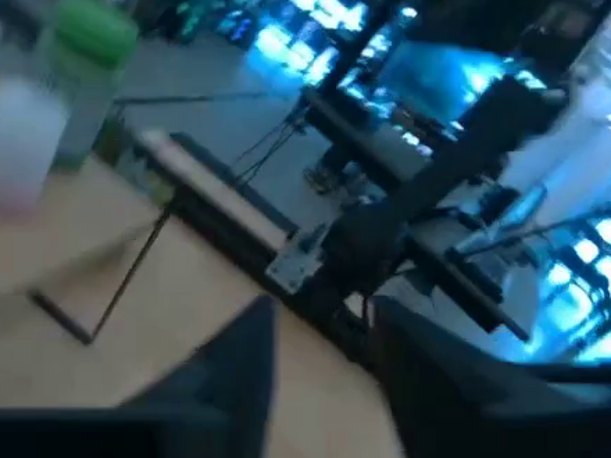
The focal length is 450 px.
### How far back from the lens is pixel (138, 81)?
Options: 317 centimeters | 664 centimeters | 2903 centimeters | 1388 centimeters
317 centimeters

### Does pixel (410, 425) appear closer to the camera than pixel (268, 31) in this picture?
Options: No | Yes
Yes

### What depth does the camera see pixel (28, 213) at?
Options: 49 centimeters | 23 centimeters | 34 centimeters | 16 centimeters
23 centimeters

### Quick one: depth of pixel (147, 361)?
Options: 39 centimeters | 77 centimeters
39 centimeters

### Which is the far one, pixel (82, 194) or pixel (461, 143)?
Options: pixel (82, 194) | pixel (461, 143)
pixel (461, 143)

